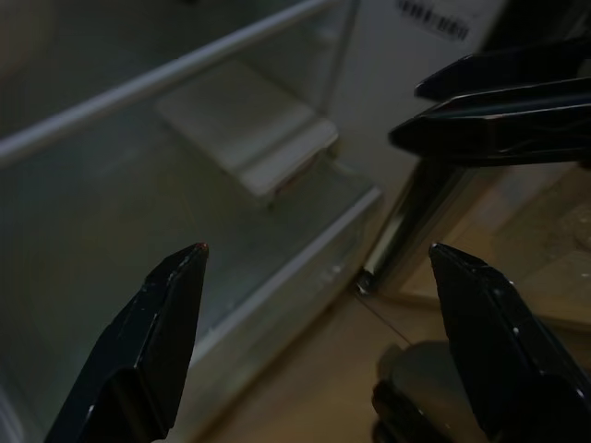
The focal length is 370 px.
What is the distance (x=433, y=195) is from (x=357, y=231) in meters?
0.118

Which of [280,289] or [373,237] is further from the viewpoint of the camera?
[373,237]

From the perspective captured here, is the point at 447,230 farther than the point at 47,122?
Yes

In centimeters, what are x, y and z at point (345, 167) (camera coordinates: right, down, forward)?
(6.7, -7.2, 49.2)

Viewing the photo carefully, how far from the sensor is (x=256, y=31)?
10.52 inches

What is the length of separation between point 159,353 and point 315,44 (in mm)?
397

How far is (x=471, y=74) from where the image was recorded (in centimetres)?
17.4

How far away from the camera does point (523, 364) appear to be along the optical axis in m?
0.066

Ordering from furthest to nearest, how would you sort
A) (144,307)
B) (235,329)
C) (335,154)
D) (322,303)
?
(322,303), (335,154), (235,329), (144,307)

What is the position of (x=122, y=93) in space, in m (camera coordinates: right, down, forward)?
(-0.104, -0.077, 0.220)

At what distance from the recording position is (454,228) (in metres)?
0.431

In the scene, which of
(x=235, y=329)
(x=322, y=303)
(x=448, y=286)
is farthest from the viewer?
(x=322, y=303)

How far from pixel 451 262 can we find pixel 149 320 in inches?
2.95

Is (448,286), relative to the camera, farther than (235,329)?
No

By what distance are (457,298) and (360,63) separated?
331 mm

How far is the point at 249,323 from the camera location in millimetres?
398

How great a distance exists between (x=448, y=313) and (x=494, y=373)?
0.079 feet

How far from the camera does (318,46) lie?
15.67 inches

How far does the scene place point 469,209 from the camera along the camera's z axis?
40.0 centimetres

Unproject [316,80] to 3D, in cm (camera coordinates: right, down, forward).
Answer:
(2.4, -16.6, 43.4)

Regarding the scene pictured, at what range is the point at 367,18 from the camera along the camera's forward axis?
13.14 inches

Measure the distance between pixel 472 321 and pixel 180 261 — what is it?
7.0cm

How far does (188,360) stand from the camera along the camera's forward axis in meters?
0.087
